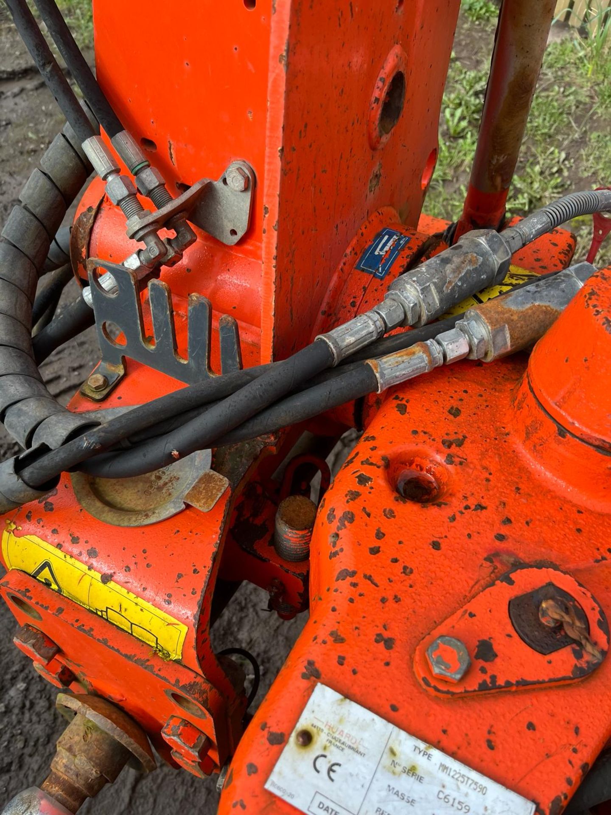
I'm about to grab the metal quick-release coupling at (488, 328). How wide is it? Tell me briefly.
Best guess: 41 mm.
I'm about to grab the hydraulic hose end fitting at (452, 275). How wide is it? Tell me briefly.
Best guess: 39 mm.
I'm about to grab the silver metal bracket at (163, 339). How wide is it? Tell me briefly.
Best guess: 125 mm.
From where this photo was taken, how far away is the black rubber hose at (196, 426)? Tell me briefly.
About 611 mm.
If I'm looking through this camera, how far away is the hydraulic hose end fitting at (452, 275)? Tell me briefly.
I'd estimate 670 mm.
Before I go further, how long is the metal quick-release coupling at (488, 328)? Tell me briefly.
Estimated 180 mm.
